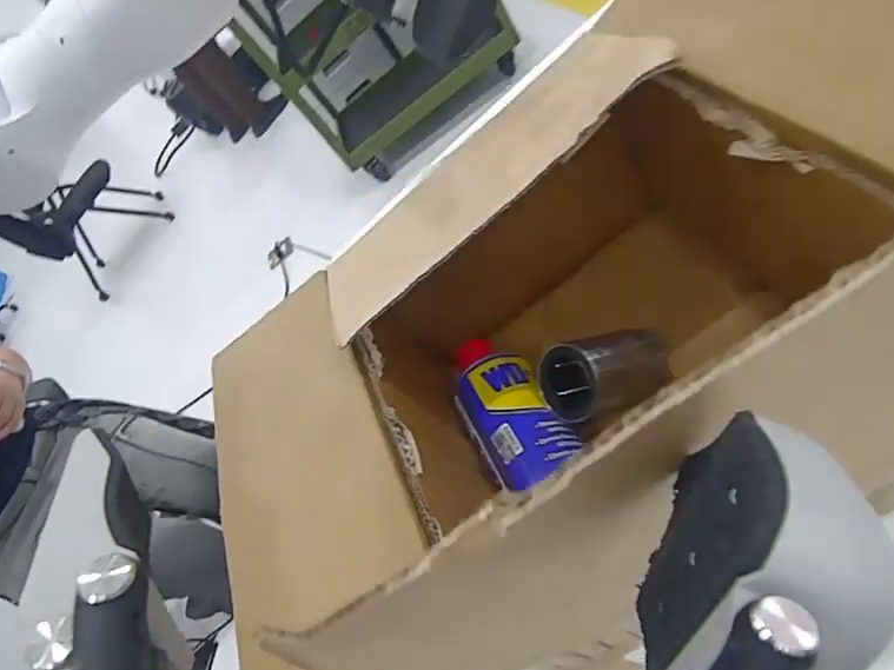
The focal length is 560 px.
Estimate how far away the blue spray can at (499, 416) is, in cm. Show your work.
Real span ≈ 5.7 cm
Edge pixels: (471, 436), (540, 389)
Apparent span = sqrt((540 - 471)^2 + (436 - 389)^2) = 83 px
Distance from the camera = focal length * real span / apparent span = 560 * 5.7 / 83 = 38.5 cm
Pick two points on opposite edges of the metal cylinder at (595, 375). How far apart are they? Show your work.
Real span ≈ 9.0 cm
Edge pixels: (543, 395), (666, 350)
Apparent span = sqrt((666 - 543)^2 + (395 - 350)^2) = 131 px
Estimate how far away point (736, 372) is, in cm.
9.7
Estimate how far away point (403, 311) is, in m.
0.439
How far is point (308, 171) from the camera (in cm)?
223.9
